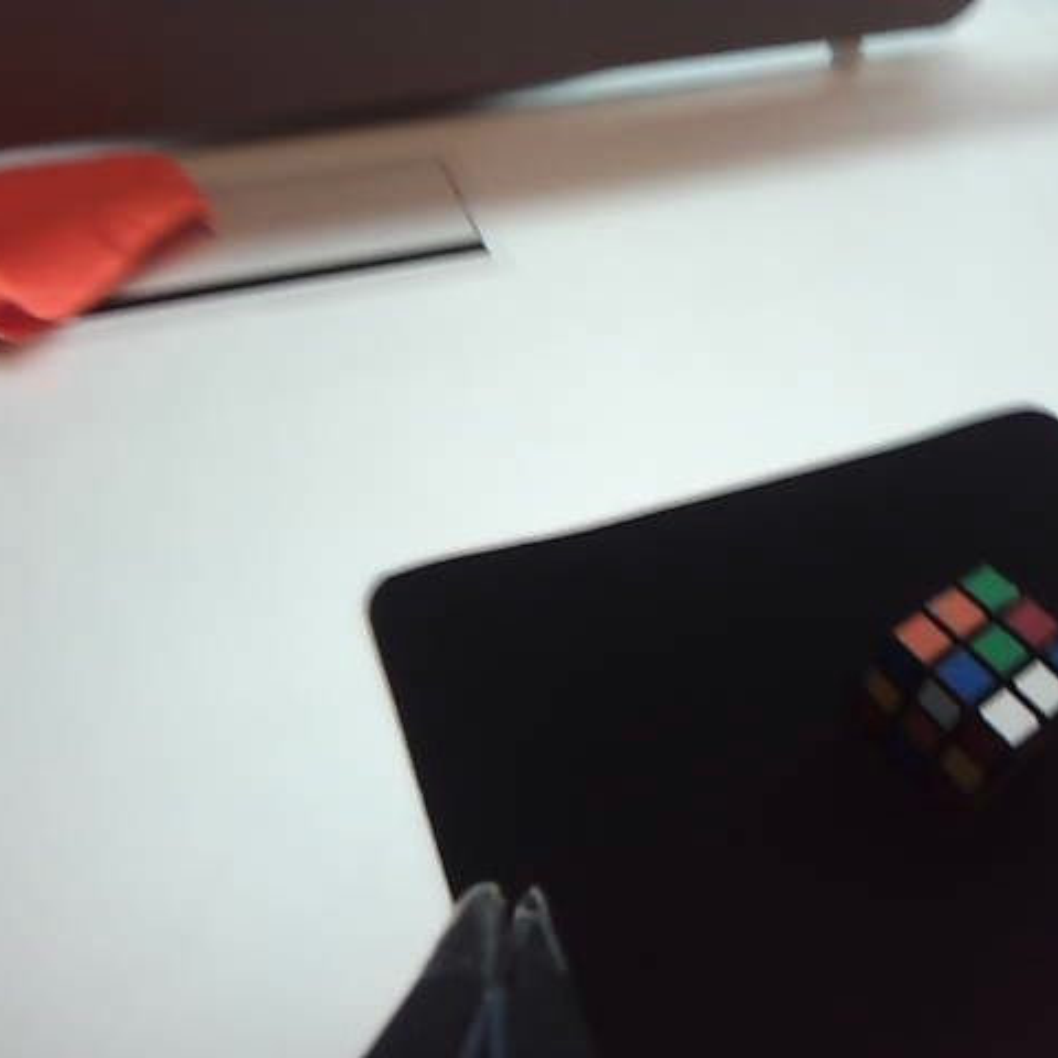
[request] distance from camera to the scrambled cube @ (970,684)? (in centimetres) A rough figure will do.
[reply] 35 cm
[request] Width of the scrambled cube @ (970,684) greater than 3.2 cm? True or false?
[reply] true
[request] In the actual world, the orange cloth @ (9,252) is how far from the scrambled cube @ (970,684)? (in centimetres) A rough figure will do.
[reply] 50 cm
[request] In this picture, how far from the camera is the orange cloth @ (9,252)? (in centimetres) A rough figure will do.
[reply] 51 cm
